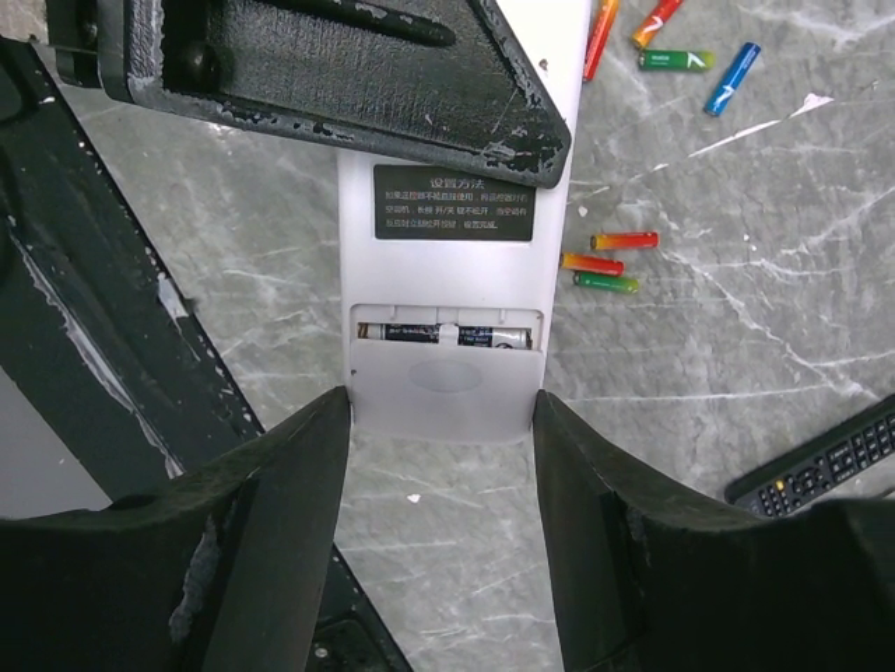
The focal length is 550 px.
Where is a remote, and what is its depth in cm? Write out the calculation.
Location: (793, 479)
Edges: (807, 442), (832, 488)
Apparent size = √((832 - 807)² + (488 - 442)²) = 52 px
Physical size ≈ 4.3 cm
Distance from the camera = focal length · physical size / apparent size = 550 · 4.3 / 52 = 45.5 cm
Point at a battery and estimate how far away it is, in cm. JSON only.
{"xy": [477, 336], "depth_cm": 14.2}
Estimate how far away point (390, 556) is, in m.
0.443
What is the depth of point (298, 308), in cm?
35.5
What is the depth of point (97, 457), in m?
0.370
